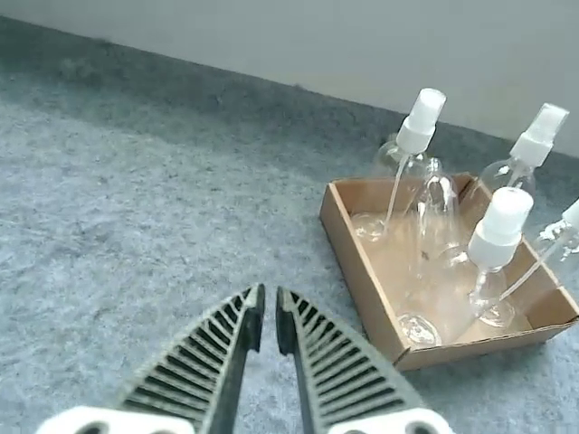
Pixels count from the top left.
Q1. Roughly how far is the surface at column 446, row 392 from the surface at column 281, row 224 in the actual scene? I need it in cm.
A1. 18.2 centimeters

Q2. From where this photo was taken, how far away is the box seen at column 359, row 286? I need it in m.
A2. 0.306 meters

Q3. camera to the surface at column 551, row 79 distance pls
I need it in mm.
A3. 483 millimeters

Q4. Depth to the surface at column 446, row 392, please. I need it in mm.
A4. 285 millimeters

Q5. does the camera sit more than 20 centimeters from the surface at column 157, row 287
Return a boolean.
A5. True

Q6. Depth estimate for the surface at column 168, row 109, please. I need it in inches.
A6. 17.4 inches

